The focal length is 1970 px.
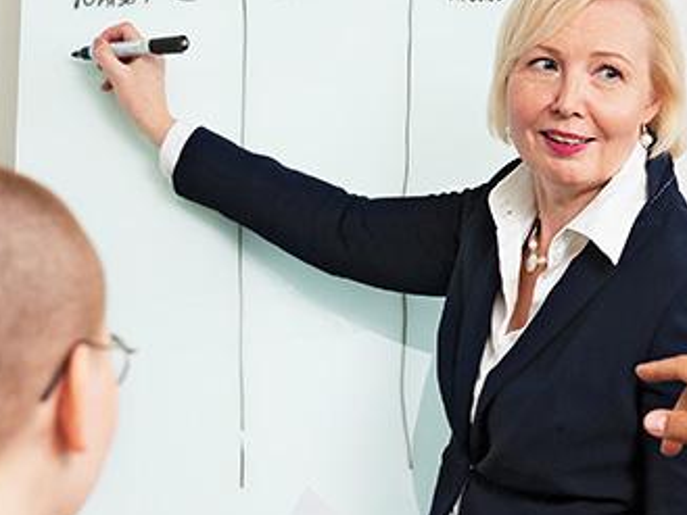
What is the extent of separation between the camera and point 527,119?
6.99 feet

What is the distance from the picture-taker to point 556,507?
6.62 ft

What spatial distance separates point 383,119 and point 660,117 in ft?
1.57

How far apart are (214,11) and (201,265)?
328mm

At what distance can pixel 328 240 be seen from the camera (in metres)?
2.44

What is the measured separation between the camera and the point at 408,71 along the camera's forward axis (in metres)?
2.56

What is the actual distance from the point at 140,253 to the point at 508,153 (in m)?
0.49

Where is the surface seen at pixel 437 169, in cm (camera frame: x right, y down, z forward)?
(12, -11, 255)

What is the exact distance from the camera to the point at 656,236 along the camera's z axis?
6.73 ft

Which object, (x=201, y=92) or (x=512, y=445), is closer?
(x=512, y=445)

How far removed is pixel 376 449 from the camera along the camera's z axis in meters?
2.53

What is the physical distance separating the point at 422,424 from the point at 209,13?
1.95 ft

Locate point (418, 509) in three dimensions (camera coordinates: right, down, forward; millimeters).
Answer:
(96, 325, 2521)

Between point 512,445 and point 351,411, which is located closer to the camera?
point 512,445

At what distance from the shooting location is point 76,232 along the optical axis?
43.8 inches

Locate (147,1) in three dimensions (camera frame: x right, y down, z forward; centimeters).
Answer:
(-25, -33, 259)

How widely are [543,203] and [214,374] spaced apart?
58 centimetres

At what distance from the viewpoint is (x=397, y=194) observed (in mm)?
2559

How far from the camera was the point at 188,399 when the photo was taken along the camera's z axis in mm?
2552

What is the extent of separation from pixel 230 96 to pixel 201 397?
388mm
